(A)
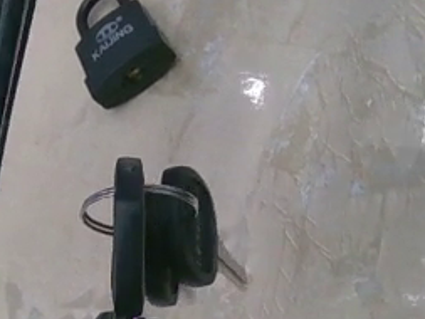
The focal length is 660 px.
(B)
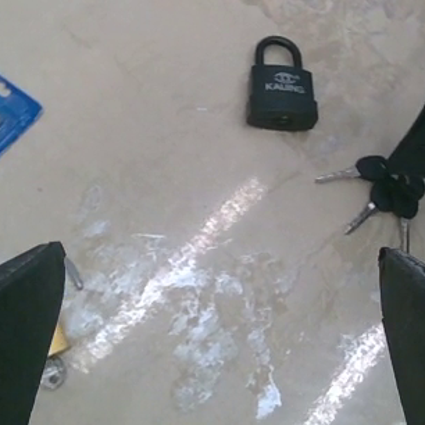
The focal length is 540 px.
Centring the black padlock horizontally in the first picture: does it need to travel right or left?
right

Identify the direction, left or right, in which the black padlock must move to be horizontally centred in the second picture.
left

